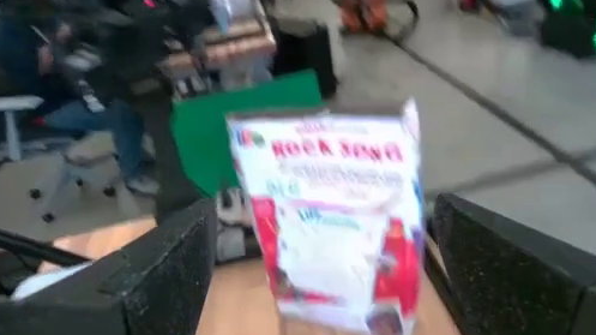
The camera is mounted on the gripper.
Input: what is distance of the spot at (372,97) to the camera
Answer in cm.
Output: 299.1 cm
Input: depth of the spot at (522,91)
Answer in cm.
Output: 271.1 cm
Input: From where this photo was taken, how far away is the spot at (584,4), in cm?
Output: 286.4 cm
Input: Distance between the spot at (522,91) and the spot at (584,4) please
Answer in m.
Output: 0.886 m
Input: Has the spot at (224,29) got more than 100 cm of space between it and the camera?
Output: Yes
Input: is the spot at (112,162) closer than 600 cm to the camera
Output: Yes
